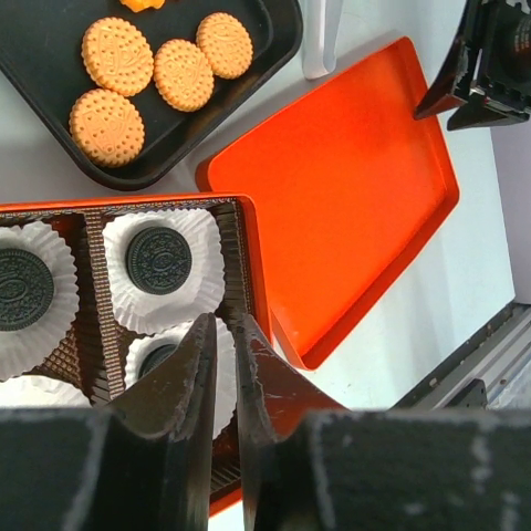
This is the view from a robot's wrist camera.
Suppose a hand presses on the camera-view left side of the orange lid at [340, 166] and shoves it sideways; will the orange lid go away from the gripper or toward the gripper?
away from the gripper
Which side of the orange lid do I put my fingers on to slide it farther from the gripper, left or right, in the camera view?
left
